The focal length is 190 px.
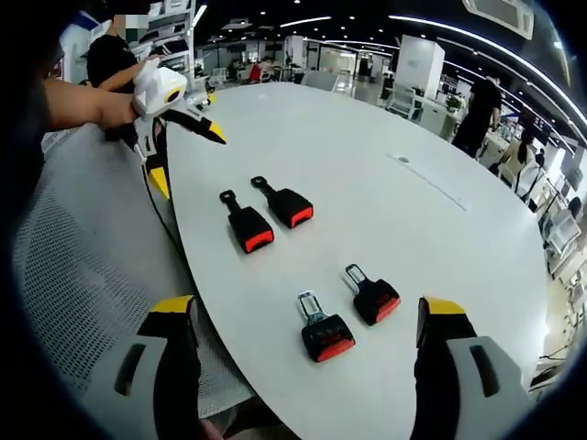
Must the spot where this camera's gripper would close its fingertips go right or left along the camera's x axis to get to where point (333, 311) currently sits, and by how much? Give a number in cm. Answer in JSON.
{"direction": "right", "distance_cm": 3.7}

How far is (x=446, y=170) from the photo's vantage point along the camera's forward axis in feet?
1.780

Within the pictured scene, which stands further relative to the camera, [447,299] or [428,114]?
[428,114]

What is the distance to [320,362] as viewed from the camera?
174 millimetres

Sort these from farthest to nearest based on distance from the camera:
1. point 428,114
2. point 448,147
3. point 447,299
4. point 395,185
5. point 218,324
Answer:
1. point 428,114
2. point 448,147
3. point 395,185
4. point 447,299
5. point 218,324

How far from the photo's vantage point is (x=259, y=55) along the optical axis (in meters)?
3.442

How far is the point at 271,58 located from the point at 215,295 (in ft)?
17.336

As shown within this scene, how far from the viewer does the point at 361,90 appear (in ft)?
11.298

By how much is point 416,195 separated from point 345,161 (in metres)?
0.201

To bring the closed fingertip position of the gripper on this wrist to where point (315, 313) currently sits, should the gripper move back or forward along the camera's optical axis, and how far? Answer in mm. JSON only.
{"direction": "forward", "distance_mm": 92}

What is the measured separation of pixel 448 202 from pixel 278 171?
0.453 meters

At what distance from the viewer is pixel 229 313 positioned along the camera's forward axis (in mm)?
208

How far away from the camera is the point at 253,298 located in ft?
0.739

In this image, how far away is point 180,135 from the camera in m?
0.592

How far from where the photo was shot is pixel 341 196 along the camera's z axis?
14.83 inches

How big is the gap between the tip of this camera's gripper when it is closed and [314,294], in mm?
115

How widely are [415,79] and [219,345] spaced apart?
4401 mm

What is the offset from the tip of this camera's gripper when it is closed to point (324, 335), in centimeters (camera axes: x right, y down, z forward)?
(2.2, 6.2, 5.6)

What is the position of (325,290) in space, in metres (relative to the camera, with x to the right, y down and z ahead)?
(0.032, 0.092, 0.241)

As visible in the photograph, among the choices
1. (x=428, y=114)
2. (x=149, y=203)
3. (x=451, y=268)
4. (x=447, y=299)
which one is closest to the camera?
(x=447, y=299)

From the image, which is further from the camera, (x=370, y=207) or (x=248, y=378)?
(x=370, y=207)

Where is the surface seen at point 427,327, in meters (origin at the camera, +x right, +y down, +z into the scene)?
(0.064, 0.054, 0.071)

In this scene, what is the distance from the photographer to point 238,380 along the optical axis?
0.495 ft

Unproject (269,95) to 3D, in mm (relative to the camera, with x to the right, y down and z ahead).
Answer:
(-183, -726, 965)

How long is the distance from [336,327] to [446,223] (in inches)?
13.92

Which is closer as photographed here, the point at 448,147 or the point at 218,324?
the point at 218,324

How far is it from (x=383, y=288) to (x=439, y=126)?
3540mm
